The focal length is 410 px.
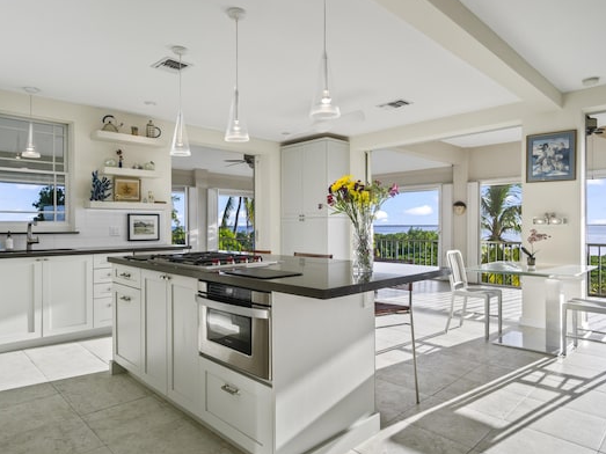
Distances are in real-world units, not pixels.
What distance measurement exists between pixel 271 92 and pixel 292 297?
3023 mm

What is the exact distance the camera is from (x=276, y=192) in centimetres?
684

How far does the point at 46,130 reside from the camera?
461 cm

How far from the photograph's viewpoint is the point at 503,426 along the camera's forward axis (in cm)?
239

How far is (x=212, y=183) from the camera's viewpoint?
9.39m

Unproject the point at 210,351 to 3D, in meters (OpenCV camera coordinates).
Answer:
(-0.49, 0.65, 2.17)

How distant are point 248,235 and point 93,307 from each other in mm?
6579

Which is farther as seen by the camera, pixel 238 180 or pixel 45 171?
pixel 238 180

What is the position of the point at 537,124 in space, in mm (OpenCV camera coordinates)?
(2618, -1149, 4683)

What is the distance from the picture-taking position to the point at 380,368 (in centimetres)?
331

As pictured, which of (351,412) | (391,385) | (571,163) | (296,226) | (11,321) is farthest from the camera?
(296,226)

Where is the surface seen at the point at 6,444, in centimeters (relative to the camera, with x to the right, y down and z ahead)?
(-159, 116, 220)

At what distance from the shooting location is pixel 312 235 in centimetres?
644

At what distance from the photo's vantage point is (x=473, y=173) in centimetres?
819

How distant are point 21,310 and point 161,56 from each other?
8.71 feet

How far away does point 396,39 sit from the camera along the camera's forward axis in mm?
3170

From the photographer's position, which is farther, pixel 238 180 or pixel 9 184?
pixel 238 180

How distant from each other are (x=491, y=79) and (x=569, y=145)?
131cm

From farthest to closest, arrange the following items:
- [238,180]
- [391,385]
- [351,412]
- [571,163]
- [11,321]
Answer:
[238,180]
[571,163]
[11,321]
[391,385]
[351,412]

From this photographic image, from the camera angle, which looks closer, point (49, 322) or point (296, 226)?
point (49, 322)

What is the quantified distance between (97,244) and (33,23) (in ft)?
8.57

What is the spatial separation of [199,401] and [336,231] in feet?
14.5

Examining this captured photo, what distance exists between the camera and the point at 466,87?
4.28m
